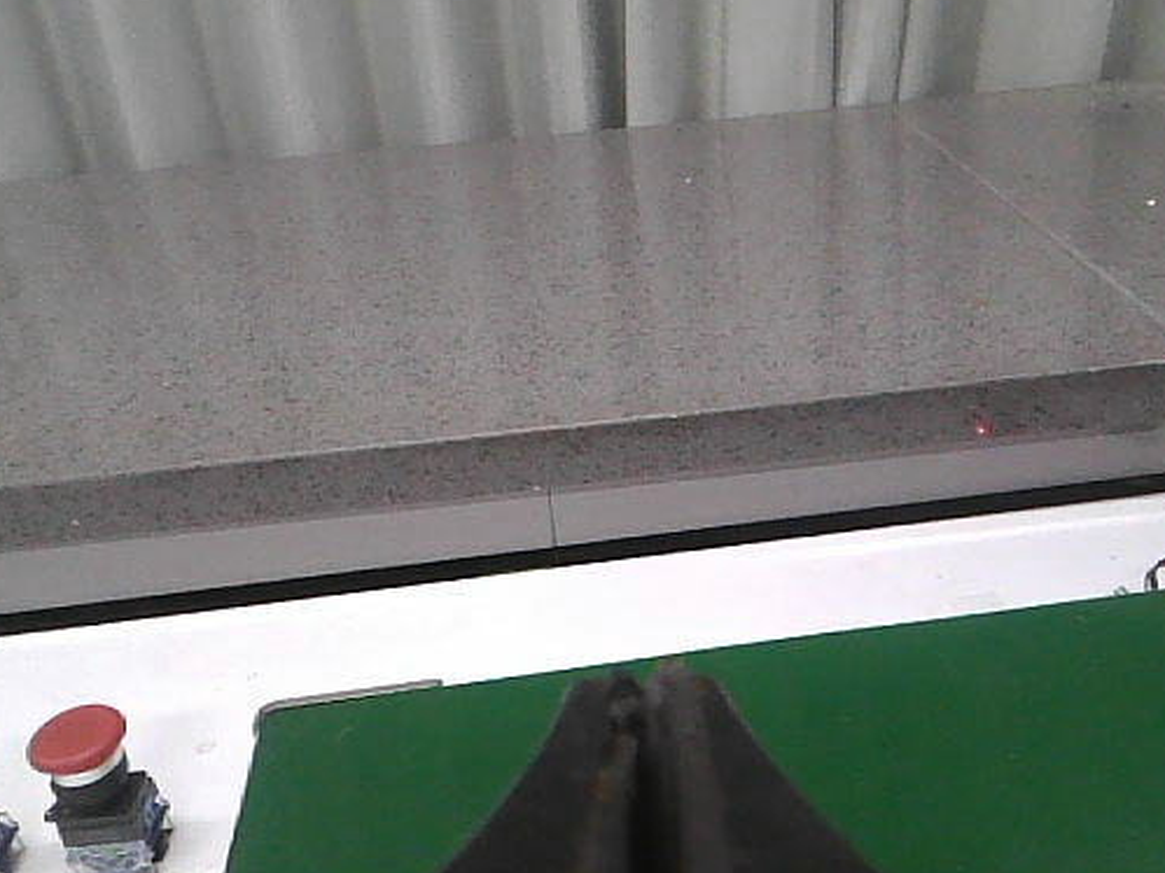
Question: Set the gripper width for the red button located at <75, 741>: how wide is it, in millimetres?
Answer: About 37 millimetres across.

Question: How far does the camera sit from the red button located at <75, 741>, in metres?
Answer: The camera is 0.470 metres from the red button located at <75, 741>.

